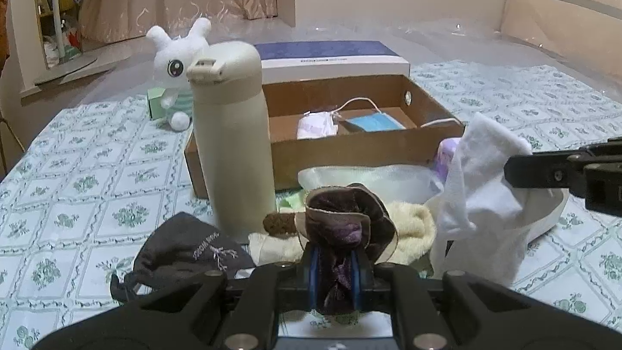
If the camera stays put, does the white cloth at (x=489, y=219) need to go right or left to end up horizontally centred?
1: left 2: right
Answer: 1: left
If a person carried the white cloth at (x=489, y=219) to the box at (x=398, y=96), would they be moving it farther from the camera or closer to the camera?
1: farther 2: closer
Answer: 1: farther
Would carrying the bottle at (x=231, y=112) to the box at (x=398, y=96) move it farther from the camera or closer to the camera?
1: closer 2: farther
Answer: 2: farther
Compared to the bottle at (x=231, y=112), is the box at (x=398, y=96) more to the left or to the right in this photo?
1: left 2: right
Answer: 2: right
